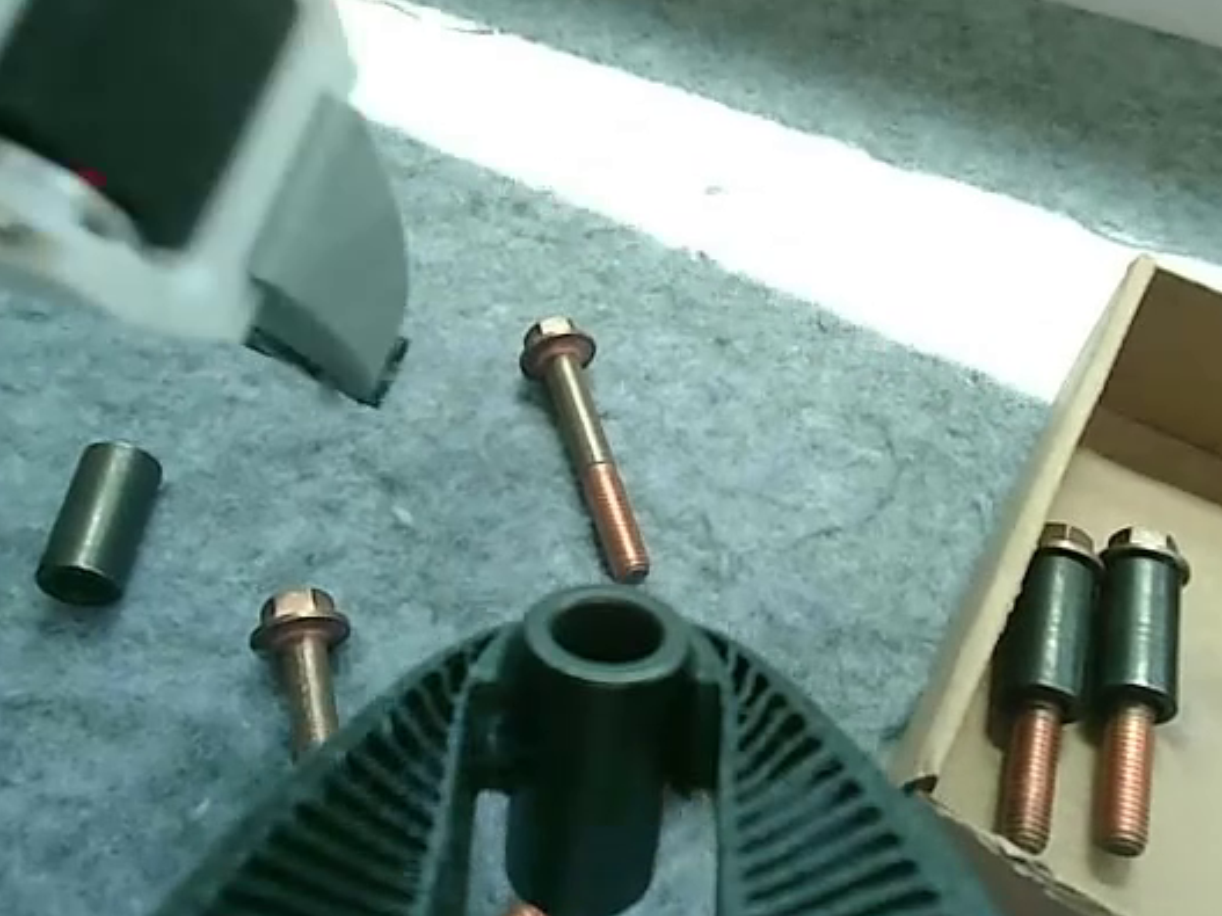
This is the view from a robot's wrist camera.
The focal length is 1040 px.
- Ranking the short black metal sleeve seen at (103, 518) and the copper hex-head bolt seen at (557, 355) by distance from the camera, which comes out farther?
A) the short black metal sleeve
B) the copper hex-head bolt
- B) the copper hex-head bolt
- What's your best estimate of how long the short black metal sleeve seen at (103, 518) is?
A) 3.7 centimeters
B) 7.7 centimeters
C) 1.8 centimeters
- A) 3.7 centimeters
